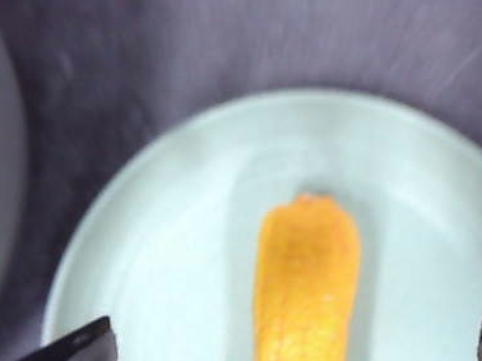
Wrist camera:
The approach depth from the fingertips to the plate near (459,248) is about 10.0 centimetres.
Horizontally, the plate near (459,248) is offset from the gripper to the right.
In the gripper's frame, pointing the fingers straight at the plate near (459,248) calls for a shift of 6.6 centimetres to the right and 2.3 centimetres down.
